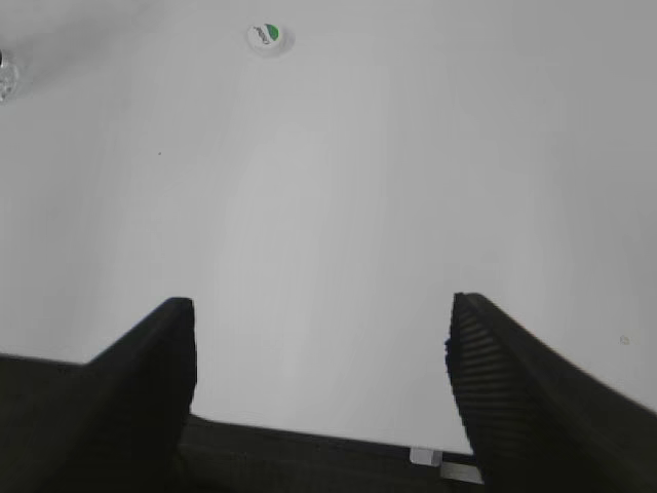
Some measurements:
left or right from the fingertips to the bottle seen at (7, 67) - Left
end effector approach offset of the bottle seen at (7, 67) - 33.1 cm
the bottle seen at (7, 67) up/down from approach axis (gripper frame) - Up by 2.2 cm
